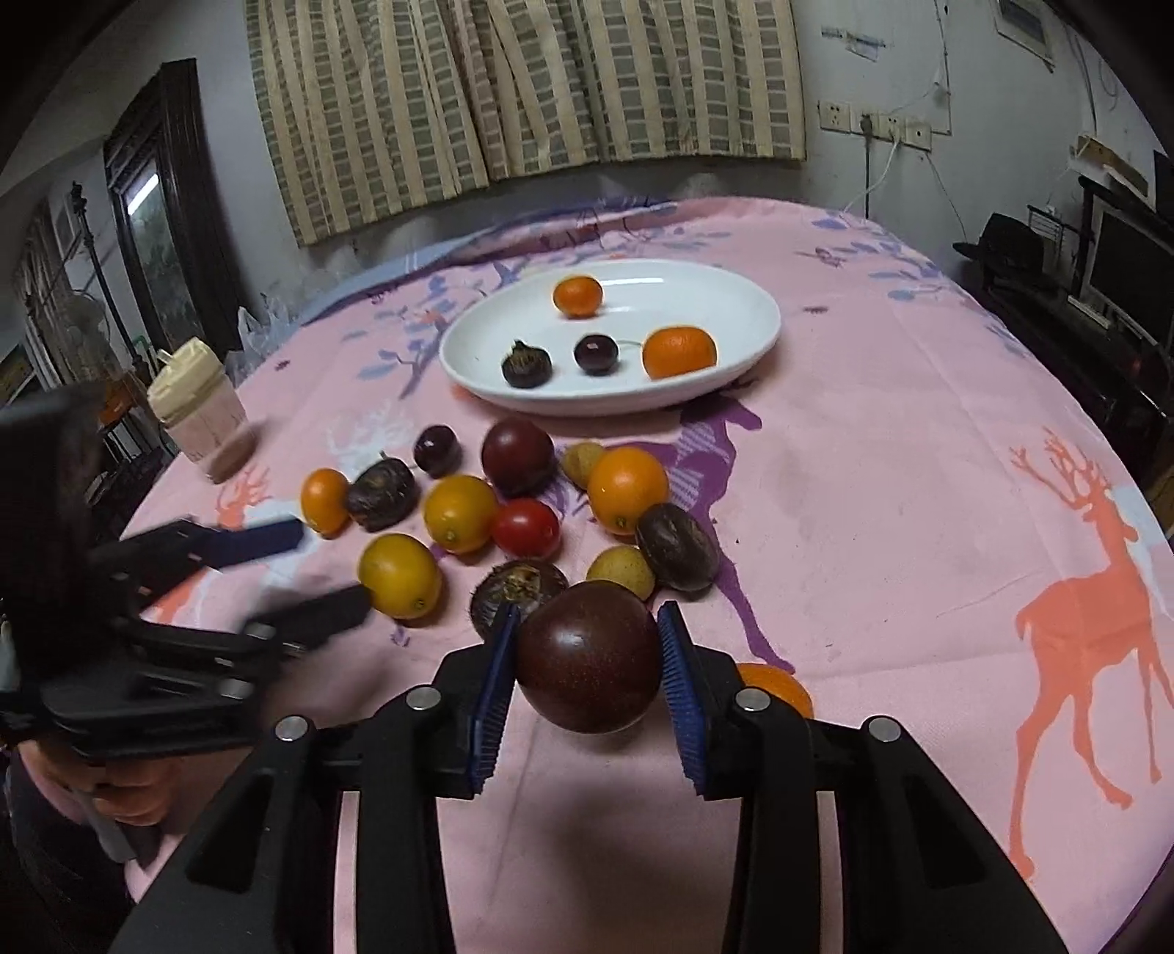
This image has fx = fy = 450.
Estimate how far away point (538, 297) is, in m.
0.40
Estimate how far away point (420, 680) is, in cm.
16.9
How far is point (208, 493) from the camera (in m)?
0.31
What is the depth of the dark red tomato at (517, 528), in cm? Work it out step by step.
Actual size: about 3.0 cm
Edges: (491, 528), (559, 528)
Size in the image = 559 - 491 = 68 px
Distance from the camera = focal length * actual size / size in the image = 450 * 3.0 / 68 = 19.9 cm
